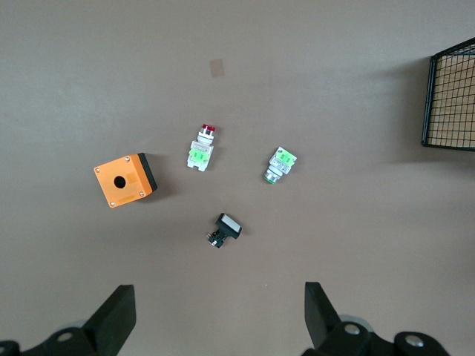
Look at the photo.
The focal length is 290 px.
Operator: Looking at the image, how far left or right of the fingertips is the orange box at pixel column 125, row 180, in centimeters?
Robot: left 19.3 cm
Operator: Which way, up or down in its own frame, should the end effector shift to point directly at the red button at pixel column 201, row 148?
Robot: up
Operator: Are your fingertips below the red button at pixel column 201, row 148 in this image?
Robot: yes
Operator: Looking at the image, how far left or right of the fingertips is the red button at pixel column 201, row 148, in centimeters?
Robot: left 5.9 cm
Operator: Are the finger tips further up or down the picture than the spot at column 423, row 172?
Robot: down
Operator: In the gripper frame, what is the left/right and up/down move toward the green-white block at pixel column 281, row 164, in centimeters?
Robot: right 8.4 cm; up 6.2 cm
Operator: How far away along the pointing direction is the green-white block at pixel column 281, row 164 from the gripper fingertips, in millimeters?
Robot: 356 mm
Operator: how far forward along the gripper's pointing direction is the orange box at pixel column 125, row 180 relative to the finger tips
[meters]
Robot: 0.346 m
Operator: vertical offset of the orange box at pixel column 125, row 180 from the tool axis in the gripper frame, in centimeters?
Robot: up 3.3 cm
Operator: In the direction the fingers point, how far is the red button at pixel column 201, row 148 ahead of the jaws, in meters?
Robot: 0.363 m
